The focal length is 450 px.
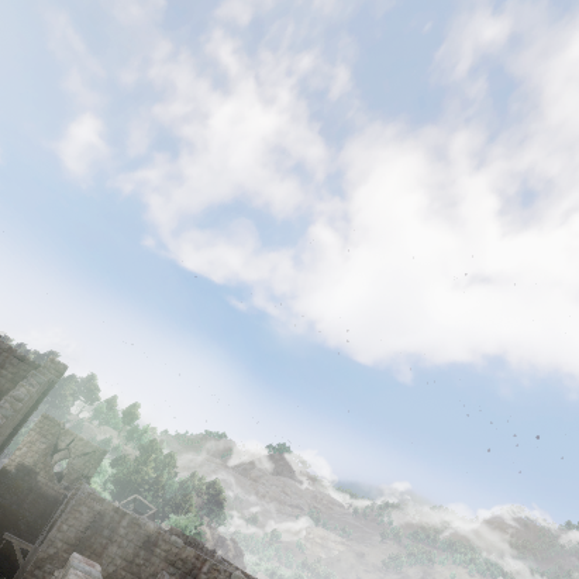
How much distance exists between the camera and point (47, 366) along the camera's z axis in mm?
27440

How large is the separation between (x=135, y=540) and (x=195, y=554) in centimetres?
324

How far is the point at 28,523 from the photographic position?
29.7m

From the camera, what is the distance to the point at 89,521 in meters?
20.2

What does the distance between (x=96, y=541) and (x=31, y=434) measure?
51.2 feet

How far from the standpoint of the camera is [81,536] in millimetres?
19803

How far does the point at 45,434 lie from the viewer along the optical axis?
32327 millimetres

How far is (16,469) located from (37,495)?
8.11 feet

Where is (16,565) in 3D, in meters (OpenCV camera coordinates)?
(-19.68, 19.93, 28.54)

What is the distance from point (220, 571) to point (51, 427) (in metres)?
18.7

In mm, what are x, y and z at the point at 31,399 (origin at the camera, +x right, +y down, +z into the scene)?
(-14774, 6404, 23991)

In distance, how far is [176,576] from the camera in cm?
2124

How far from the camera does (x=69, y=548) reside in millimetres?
19410

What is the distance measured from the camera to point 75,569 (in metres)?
8.70

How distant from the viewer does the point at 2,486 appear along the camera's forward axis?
98.2 feet

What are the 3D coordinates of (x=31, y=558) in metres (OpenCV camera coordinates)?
(-10.39, 10.88, 16.06)
